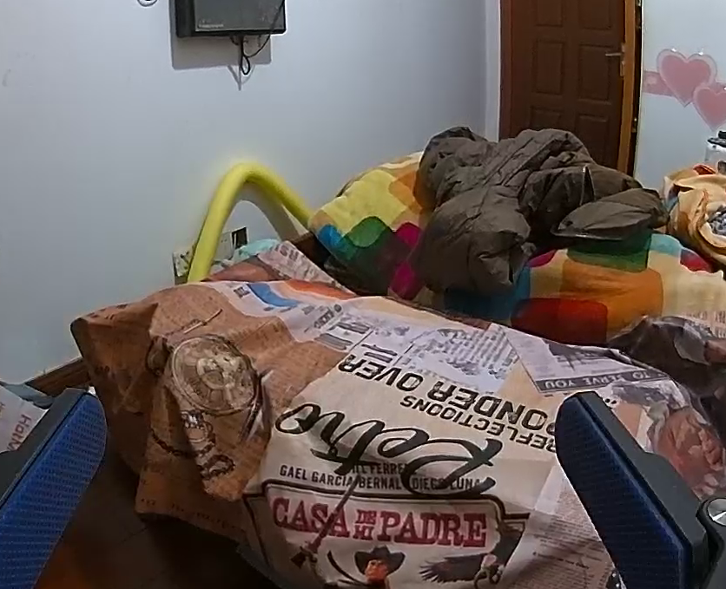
The range from the camera to the spot at (717, 143) is 171 cm.
The range from the camera to the spot at (210, 458) is 67 cm.
The range from the camera to the spot at (384, 402) is 68 cm.
The range from the camera to the spot at (519, 186) is 93 cm.
The range from the camera to the spot at (370, 441) is 62 cm.
